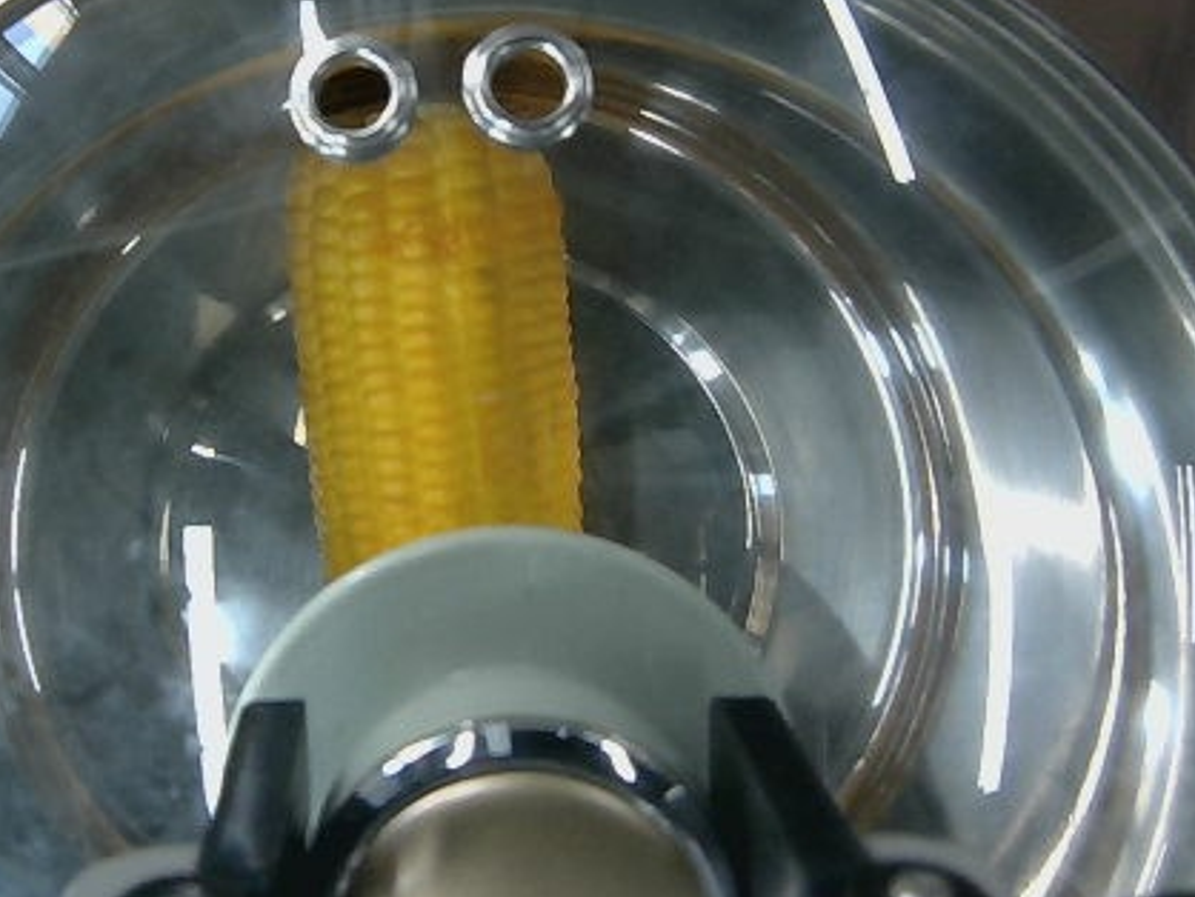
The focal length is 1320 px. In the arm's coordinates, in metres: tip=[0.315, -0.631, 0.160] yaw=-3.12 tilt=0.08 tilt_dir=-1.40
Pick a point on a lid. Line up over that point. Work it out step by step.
Lid: at (944, 378)
Where the gripper would land: (507, 773)
Error right in the image ~ 0.084 m
Error up in the image ~ 0.039 m
Image right, in the arm's axes = (cos(yaw), sin(yaw)) = (cos(-3.12), sin(-3.12)) = (-1.000, -0.022)
Image up, in the arm's axes = (-sin(yaw), cos(yaw)) = (0.022, -1.000)
Move = error right * image right + error up * image up = 0.084 * (-1.000, -0.022) + 0.039 * (0.022, -1.000) = (-0.083, -0.041) m
Target = tip + move = (0.315, -0.631) + (-0.083, -0.041) = (0.232, -0.672) m
Length of the move = sqrt((-0.083)**2 + (-0.041)**2) = 0.093 m
Already lined up (within 0.02 m)? 0.093 >= 0.02, so no
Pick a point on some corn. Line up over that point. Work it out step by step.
Corn: at (430, 249)
Where the gripper would land: (507, 773)
Error right in the image ~ -0.009 m
Error up in the image ~ 0.064 m
Image right, in the arm's axes = (cos(yaw), sin(yaw)) = (cos(-3.12), sin(-3.12)) = (-1.000, -0.022)
Image up, in the arm's axes = (-sin(yaw), cos(yaw)) = (0.022, -1.000)
Move = error right * image right + error up * image up = -0.009 * (-1.000, -0.022) + 0.064 * (0.022, -1.000) = (0.010, -0.064) m
Target = tip + move = (0.315, -0.631) + (0.010, -0.064) = (0.325, -0.695) m
Length of the move = sqrt(0.010**2 + (-0.064)**2) = 0.065 m
Already lined up (within 0.02 m)? 0.065 >= 0.02, so no
